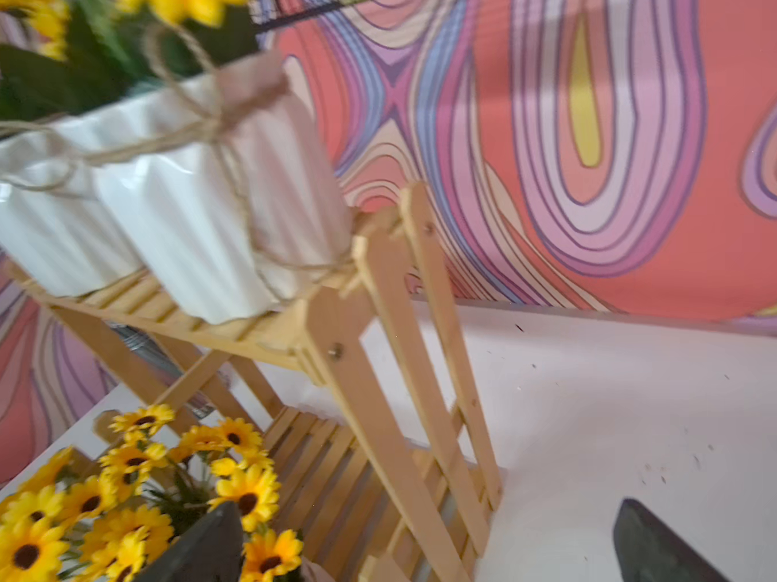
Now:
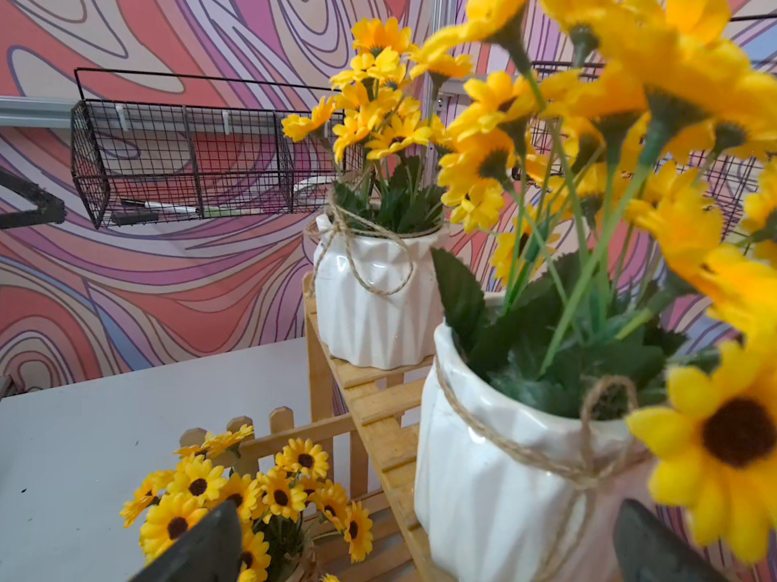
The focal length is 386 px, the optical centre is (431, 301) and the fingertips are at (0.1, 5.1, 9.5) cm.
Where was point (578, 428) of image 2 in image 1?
[168, 89]
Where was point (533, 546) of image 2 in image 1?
[227, 217]
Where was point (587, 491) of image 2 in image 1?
[222, 141]
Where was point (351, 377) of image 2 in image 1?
[105, 297]
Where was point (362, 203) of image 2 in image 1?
out of view
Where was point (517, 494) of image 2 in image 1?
[178, 180]
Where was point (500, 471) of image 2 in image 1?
[155, 173]
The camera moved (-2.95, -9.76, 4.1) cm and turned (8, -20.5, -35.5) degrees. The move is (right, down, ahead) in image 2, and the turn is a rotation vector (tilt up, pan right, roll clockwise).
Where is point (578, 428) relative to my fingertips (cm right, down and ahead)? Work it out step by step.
Match in image 1: (168, 89)
Lens distortion: small
Without the rotation = (168, 89) rotated by (-8, 20.5, 35.5) degrees = (462, 114)
Shift in y = 114 − 428 = -314 px
Pixels from centre = 114 − 301 = -187 px
Depth = (focal length × move down − pixels from centre × move ahead) / shift = (386 × (-9.76) − (-187) × 4.1) / (-314) = (-3767.36 − (-766.7)) / (-314) = -3000.66 / (-314) = 9.6 cm
Right of the camera ≈ 3.7 cm
Down from the camera ≈ 2.9 cm
Offset = (right, down, depth) − fingertips = (3.7, 2.9, 9.6) − (0.1, 5.1, 9.5) = (3.6, -2.2, 0.1) cm
Between the fingers? no
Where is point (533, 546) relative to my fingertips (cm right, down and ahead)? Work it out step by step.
Match in image 1: (227, 217)
Lens distortion: small
Without the rotation = (227, 217) rotated by (-8, 20.5, 35.5) degrees = (436, 223)
Shift in y = 223 − 546 = -323 px
Pixels from centre = 223 − 301 = -78 px
Depth = (focal length × move down − pixels from centre × move ahead) / shift = (386 × (-9.76) − (-78) × 4.1) / (-323) = (-3767.36 − (-319.8)) / (-323) = -3447.56 / (-323) = 10.7 cm
Right of the camera ≈ 2.9 cm
Down from the camera ≈ 6.3 cm
Offset = (right, down, depth) − fingertips = (2.9, 6.3, 10.7) − (0.1, 5.1, 9.5) = (2.8, 1.2, 1.2) cm
Between the fingers? maybe
